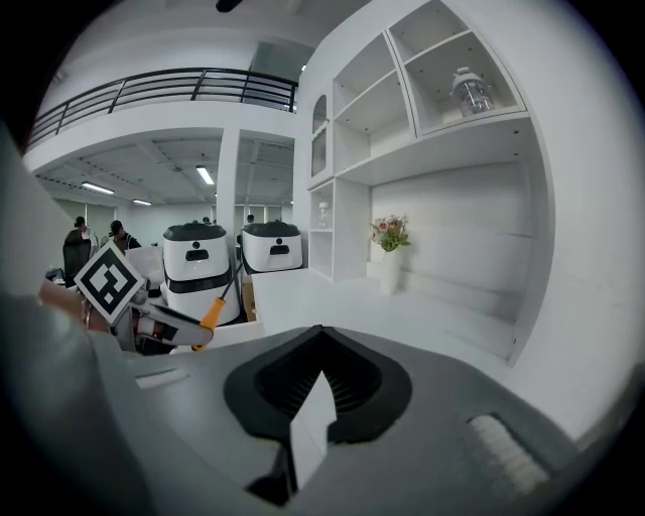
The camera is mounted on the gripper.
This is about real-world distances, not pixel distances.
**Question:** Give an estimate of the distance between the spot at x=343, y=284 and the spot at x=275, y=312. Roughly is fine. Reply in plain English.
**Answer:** The distance separating the spot at x=343, y=284 and the spot at x=275, y=312 is roughly 35 cm.

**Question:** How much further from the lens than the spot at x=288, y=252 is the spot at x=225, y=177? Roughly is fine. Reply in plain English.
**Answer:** The extra depth of the spot at x=225, y=177 over the spot at x=288, y=252 is 23 cm.

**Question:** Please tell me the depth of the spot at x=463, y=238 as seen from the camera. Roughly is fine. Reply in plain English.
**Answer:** Along the camera's viewing axis, the spot at x=463, y=238 is 42 cm out.

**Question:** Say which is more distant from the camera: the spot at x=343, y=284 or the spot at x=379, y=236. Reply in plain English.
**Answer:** Comparing the spot at x=379, y=236 and the spot at x=343, y=284, the more distant object is the spot at x=343, y=284.

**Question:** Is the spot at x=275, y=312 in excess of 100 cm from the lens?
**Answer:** nope

